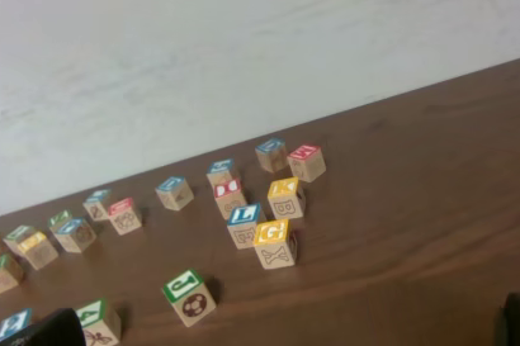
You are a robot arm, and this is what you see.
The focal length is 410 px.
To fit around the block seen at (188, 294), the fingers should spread 0.029 metres.
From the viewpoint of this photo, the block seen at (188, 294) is 0.329 metres away.
